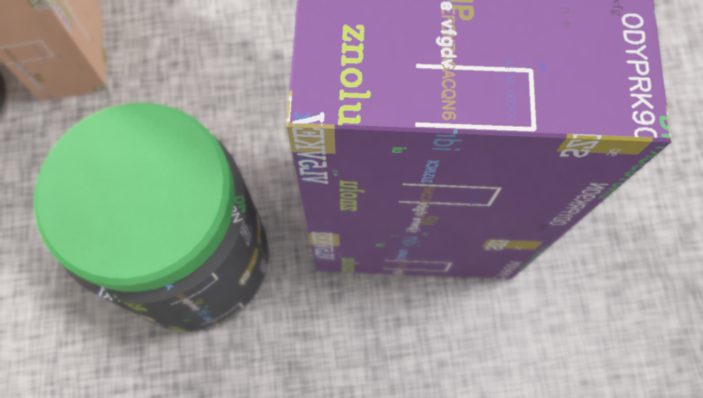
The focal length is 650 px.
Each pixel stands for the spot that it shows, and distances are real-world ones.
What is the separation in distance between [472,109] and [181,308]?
0.485 ft

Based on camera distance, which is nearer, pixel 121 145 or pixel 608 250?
pixel 121 145

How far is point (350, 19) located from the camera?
17.3cm

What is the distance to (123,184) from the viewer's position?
22.7 cm

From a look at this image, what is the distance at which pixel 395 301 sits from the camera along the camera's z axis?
1.045 ft

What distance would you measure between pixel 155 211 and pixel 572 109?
0.457ft

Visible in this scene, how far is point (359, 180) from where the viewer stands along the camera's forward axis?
0.650 ft

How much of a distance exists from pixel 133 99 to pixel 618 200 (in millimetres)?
262

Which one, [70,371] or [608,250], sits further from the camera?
[608,250]

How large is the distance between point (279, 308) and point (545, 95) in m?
0.190

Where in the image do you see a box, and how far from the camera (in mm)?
(467, 127), 163 mm

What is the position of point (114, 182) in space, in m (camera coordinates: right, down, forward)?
(-0.083, -0.006, 0.227)

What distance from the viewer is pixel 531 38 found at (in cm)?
17.2

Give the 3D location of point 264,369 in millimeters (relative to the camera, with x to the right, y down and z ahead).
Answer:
(-41, 80, 308)

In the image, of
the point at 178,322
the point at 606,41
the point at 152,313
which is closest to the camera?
the point at 606,41

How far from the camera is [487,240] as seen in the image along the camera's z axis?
0.842 ft

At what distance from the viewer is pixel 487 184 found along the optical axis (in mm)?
197

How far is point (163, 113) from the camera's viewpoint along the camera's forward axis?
0.236 m
